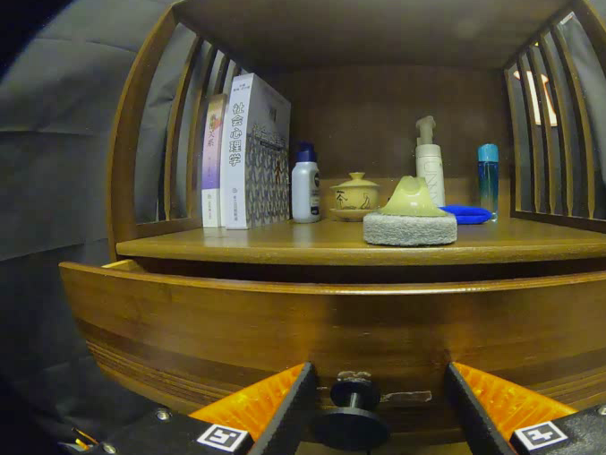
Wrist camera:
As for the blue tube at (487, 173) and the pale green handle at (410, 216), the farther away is the blue tube.
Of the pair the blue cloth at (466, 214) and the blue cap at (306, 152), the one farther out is the blue cap.
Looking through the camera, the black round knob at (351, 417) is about one hundred two millimetres away.
